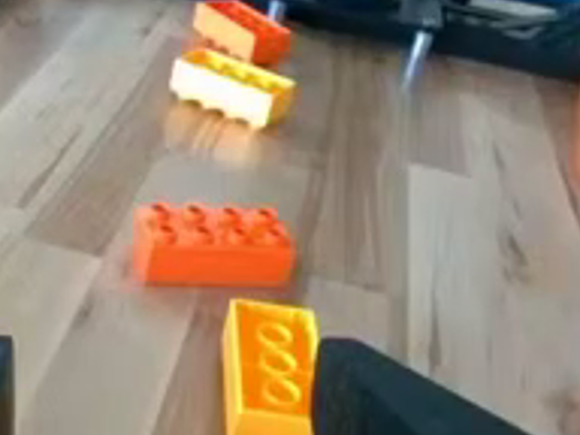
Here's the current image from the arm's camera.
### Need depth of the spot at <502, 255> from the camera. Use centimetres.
Around 50.7cm

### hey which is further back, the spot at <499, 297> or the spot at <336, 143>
The spot at <336, 143>

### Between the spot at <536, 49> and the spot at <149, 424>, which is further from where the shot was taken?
The spot at <536, 49>

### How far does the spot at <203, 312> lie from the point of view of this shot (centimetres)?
Around 40.3cm

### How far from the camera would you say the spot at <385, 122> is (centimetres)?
Around 61.5cm

